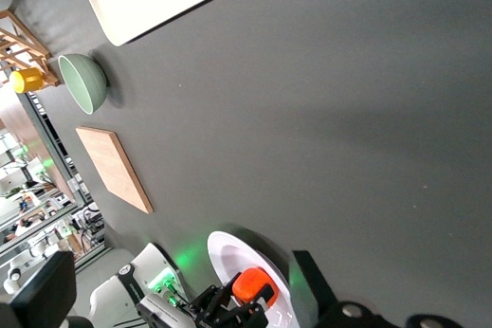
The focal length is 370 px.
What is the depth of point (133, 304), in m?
1.051
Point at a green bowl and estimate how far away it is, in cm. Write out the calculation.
Pixel: (84, 78)
Endpoints: (71, 54), (99, 105)
Span in the image = √((99 - 71)² + (105 - 54)²) = 58 px
Physical span ≈ 11.5 cm
Depth = focal length · physical span / span in the image = 370 · 11.5 / 58 = 73.4 cm
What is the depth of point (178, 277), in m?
1.077
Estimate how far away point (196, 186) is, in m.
0.664
